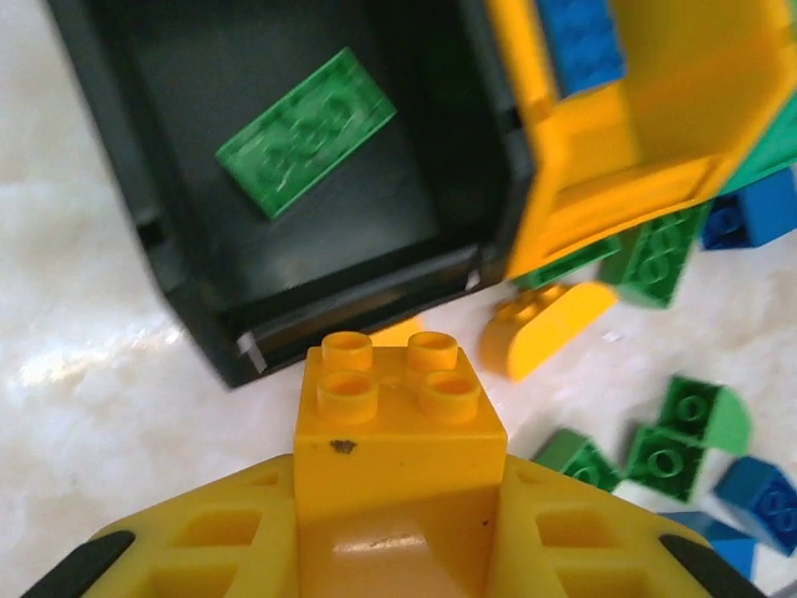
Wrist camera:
- Compared with 6 cm, is the green brick at [294, 143] narrower? Yes or no?
- Yes
- Imagine someone sliding the green brick at [294, 143] over to the small blue studded plastic brick at [754, 488]. Right or left, in the image?
- Right
- Up or down: where is the small blue studded plastic brick at [754, 488] in the image relative to the green brick at [294, 143]?
- Down
